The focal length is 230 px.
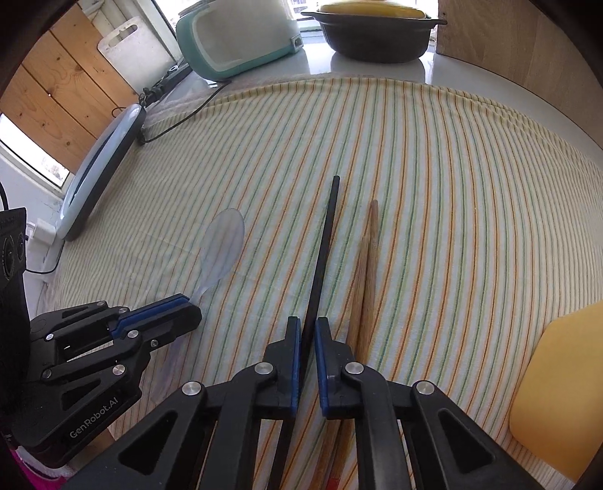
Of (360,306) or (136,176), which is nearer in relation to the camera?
(360,306)

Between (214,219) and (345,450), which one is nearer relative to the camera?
(345,450)

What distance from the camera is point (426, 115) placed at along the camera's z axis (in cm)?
15.9

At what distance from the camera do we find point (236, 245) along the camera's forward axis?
0.156 metres

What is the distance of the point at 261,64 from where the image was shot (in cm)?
25.3

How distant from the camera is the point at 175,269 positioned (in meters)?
0.162

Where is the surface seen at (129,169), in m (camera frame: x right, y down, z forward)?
(-0.237, -0.126, 0.232)

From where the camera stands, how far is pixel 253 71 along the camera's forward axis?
254 mm

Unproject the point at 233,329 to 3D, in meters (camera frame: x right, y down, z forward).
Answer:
(-0.044, 0.043, 0.138)

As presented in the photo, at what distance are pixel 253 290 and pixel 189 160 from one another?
160 millimetres

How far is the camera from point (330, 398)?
0.223 ft

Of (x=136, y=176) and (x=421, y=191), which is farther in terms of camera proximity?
(x=136, y=176)

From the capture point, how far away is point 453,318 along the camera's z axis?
11.2 cm

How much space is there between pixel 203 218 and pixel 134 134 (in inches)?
7.84

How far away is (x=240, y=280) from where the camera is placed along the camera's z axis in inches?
5.80

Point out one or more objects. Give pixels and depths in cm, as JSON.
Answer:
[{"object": "black chopstick", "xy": [324, 241], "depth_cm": 14.2}]

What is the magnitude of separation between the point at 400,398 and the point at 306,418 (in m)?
0.071

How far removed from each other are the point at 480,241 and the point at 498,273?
25 millimetres
